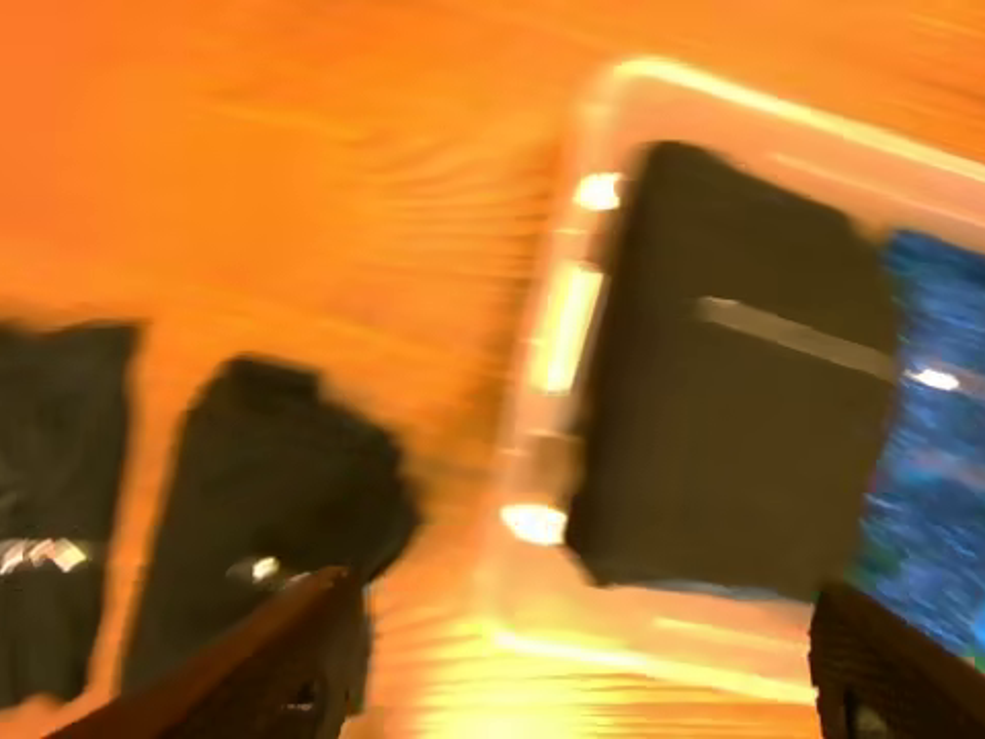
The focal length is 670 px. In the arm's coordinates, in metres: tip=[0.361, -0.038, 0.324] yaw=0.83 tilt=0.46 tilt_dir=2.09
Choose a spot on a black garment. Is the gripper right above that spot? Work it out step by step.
Black garment: pixel (737, 389)
Spot straight below the gripper: (500, 415)
Error right in the picture ≈ 0.108 m
Error up in the picture ≈ 0.023 m
Picture right, in the arm's axes = (cos(yaw), sin(yaw)) = (cos(0.83), sin(0.83)) = (0.675, 0.738)
Picture up, in the arm's axes = (-sin(yaw), cos(yaw)) = (-0.738, 0.675)
Move = error right * picture right + error up * picture up = 0.108 * (0.675, 0.738) + 0.023 * (-0.738, 0.675) = (0.056, 0.095) m
New position = tip + move = (0.361, -0.038) + (0.056, 0.095) = (0.417, 0.057) m
Length of the move = sqrt(0.056^2 + 0.095^2) = 0.110 m
Lined up (within 0.02 m)? 0.110 >= 0.02, so no
